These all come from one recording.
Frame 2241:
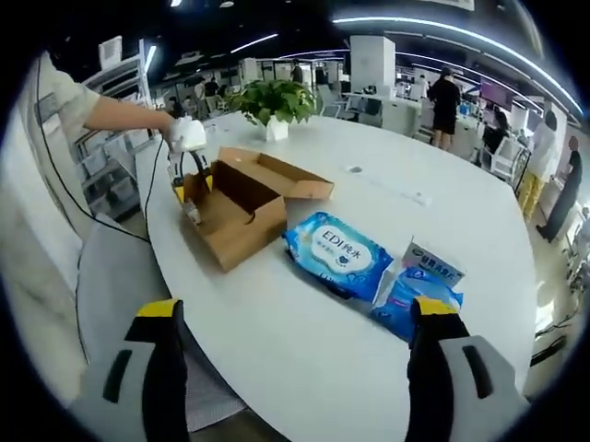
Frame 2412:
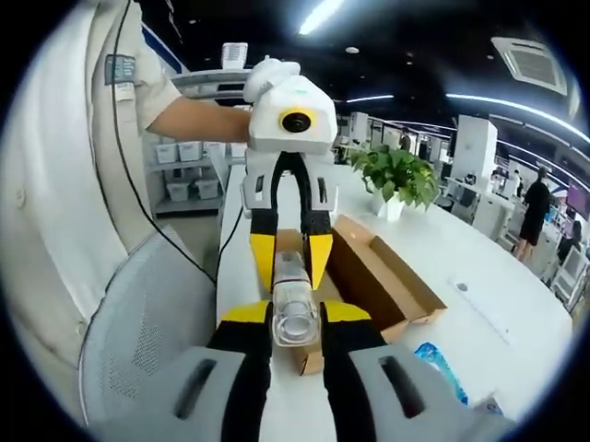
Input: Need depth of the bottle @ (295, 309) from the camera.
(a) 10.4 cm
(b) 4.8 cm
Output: (a)
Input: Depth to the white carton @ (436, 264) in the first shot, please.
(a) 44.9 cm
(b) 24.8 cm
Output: (b)
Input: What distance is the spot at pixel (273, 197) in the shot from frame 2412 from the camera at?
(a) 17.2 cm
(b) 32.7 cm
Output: (a)
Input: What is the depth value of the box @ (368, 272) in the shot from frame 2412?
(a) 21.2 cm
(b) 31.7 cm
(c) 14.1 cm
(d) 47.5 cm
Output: (b)
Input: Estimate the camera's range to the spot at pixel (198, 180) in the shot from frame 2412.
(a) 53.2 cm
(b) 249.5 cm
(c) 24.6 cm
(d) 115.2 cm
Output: (b)
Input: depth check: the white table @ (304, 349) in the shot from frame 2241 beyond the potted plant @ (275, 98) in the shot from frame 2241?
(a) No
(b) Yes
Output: (a)
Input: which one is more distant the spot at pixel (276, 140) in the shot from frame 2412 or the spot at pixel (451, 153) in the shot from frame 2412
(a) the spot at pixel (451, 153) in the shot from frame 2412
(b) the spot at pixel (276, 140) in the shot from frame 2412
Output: (a)
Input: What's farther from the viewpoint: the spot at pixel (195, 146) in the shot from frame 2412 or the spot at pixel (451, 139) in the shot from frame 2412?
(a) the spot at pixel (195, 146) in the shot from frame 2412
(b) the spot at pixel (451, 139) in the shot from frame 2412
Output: (b)
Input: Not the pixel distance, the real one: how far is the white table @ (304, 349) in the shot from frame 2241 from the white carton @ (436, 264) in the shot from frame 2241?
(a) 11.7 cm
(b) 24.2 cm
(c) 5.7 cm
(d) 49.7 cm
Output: (b)
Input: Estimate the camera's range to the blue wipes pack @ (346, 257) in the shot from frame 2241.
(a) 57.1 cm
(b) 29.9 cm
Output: (b)
